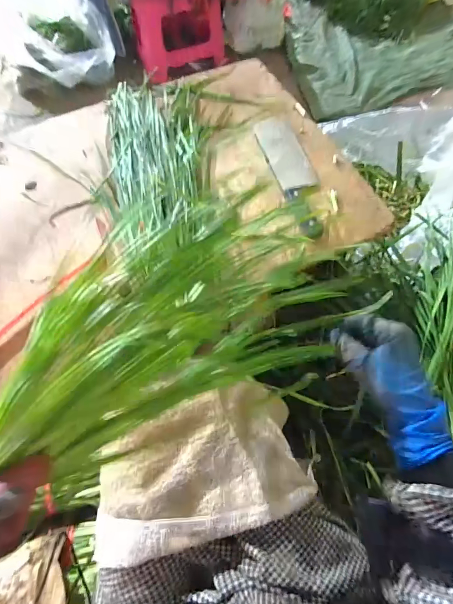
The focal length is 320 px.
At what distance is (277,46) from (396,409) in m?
1.536

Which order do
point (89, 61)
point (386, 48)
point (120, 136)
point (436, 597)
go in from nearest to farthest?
point (436, 597), point (120, 136), point (89, 61), point (386, 48)

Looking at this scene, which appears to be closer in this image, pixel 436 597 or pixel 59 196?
pixel 436 597

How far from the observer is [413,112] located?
702 millimetres

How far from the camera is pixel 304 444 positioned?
0.599m

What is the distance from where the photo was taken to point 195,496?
0.370 m

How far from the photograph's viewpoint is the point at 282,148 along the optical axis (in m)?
0.589

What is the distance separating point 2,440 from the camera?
22.1cm

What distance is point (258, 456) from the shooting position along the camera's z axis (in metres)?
0.383

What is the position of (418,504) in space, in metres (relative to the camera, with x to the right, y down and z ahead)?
(0.163, 0.172, 0.274)

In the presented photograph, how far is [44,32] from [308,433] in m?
1.589

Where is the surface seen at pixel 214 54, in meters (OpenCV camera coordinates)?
(-0.046, -0.966, 1.259)

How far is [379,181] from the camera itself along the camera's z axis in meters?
0.807

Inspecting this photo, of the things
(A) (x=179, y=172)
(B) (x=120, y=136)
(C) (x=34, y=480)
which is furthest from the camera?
(B) (x=120, y=136)

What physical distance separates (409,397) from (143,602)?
1.138 ft

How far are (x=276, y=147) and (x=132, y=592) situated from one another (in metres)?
0.668

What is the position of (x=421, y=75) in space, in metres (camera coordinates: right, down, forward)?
(0.738, -0.857, 1.221)

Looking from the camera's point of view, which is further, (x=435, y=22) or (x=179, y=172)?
(x=435, y=22)

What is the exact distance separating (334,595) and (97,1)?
1642 millimetres

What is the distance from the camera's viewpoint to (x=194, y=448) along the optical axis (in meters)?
0.384

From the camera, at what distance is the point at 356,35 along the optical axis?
139.5 centimetres

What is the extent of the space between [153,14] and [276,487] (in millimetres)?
1478

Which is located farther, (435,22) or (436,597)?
(435,22)
